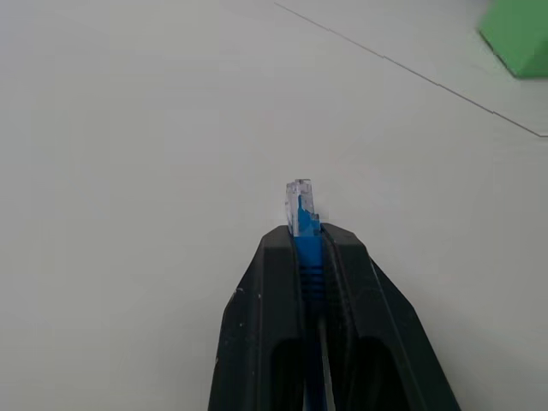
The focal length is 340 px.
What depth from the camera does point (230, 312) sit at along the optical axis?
64mm

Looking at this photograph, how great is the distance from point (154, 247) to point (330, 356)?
69mm

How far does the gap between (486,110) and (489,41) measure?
0.234 feet

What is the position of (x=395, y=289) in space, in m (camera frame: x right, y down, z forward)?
(0.025, 0.017, 0.067)

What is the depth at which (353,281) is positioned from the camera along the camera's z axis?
0.067 m

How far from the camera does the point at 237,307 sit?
65mm

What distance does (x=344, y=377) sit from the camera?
0.063m

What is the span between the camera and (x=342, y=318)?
0.064 meters

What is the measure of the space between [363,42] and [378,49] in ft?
0.034

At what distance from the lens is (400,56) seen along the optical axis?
0.194m

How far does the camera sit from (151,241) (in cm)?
11.5

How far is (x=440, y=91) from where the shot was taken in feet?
0.582

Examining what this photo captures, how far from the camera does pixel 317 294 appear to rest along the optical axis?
0.080m

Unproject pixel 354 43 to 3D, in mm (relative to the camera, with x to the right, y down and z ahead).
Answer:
(50, -97, 201)

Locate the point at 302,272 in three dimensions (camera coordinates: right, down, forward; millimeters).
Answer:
(8, 16, 83)

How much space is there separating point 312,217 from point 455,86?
0.144 m

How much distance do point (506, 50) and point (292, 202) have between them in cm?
19.0
